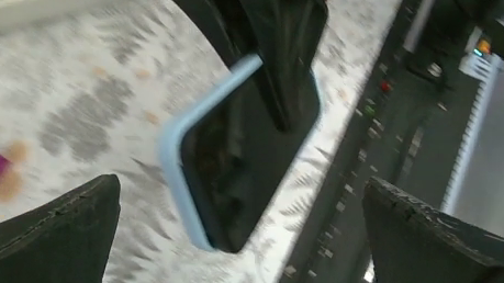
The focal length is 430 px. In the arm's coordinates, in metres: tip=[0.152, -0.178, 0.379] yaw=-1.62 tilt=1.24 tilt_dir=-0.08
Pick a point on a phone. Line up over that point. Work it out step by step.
Phone: pixel (227, 157)
Going straight down, the gripper lands at: (229, 216)
Error right in the image: about -0.002 m
Error up in the image: about 0.028 m
Image right, in the arm's axes = (cos(yaw), sin(yaw)) = (cos(-1.62), sin(-1.62)) = (-0.049, -0.999)
Image up, in the arm's axes = (-sin(yaw), cos(yaw)) = (0.999, -0.049)
Move = error right * image right + error up * image up = -0.002 * (-0.049, -0.999) + 0.028 * (0.999, -0.049) = (0.028, 0.001) m
New position = tip + move = (0.152, -0.178) + (0.028, 0.001) = (0.180, -0.177) m
Distance to move = sqrt(0.028^2 + 0.001^2) = 0.028 m
Lined up already (within 0.02 m)? 0.028 >= 0.02, so no
